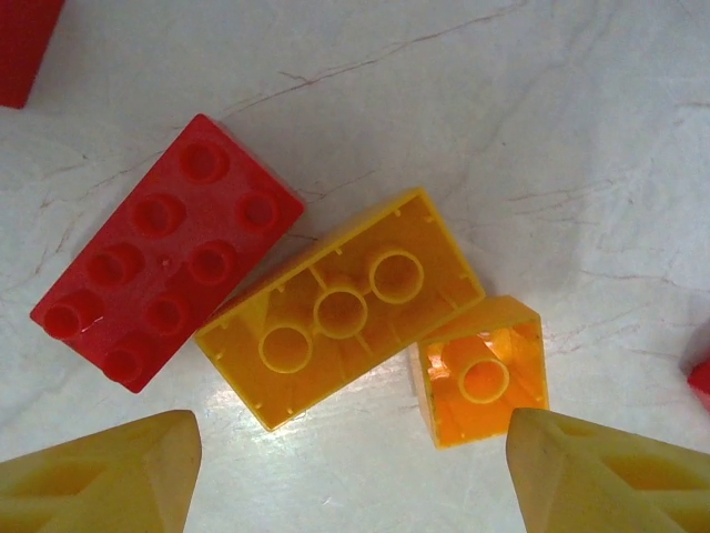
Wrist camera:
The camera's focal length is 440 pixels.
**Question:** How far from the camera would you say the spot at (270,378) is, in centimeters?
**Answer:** The depth is 10.8 cm.

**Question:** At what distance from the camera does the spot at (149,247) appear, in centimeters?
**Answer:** I'd estimate 10.0 cm.

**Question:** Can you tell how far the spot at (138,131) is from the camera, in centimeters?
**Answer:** Close to 11.2 cm.

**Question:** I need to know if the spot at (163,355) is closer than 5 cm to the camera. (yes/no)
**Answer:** No.

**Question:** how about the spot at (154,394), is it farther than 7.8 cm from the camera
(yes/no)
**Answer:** Yes.

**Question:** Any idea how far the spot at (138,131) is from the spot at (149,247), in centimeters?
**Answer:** Somewhere around 3.3 cm.

